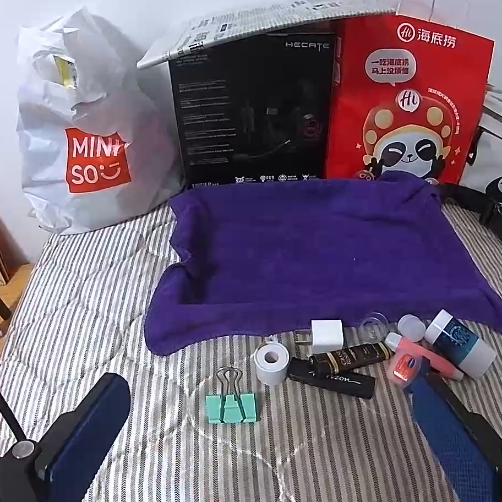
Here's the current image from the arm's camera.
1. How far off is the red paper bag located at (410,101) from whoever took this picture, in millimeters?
391
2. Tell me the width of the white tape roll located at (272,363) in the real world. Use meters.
0.028
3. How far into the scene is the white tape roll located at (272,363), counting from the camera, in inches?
11.5
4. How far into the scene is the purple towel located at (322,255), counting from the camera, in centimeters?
39.8
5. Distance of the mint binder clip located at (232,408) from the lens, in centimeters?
26.9
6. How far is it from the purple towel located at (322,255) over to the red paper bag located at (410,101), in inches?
10.0
